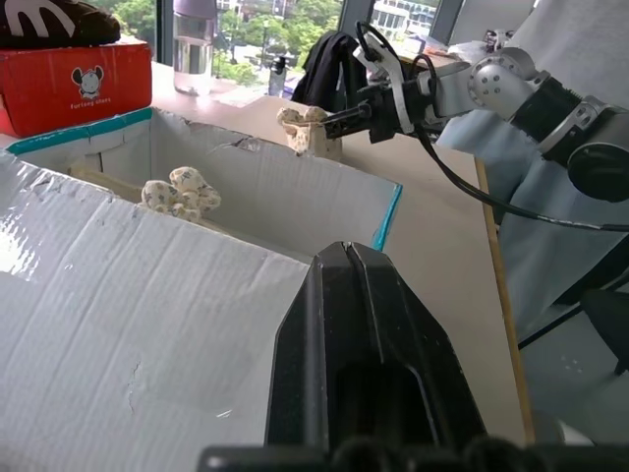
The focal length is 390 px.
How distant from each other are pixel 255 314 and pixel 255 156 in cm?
17.9

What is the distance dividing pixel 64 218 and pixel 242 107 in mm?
530

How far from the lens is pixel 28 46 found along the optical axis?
39.3 cm

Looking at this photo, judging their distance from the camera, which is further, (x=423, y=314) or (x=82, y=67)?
(x=82, y=67)

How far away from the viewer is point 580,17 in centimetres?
63.3

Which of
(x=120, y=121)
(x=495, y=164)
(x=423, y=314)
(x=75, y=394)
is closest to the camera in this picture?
(x=423, y=314)

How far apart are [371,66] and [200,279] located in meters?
0.357

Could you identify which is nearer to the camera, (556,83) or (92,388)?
(92,388)

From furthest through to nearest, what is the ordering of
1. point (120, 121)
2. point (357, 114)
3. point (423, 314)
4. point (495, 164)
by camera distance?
point (495, 164) → point (357, 114) → point (120, 121) → point (423, 314)

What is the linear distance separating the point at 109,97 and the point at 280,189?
0.320m

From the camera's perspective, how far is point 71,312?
0.152 metres

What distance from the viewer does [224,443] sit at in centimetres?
12.6

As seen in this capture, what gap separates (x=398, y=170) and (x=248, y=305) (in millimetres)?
416

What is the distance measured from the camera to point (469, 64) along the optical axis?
38.8cm

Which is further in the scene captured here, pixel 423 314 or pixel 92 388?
pixel 92 388

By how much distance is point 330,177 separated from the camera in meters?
0.287

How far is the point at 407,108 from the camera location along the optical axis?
0.416 m

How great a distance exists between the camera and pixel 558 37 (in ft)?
2.175

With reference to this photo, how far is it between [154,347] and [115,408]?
0.023 meters

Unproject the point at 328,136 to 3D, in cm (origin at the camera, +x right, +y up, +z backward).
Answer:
(1.6, 11.4, -43.3)

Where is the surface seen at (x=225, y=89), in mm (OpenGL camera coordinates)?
(-163, 275, -715)

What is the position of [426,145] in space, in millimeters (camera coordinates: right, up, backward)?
(139, 116, -481)

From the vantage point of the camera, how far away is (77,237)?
168mm
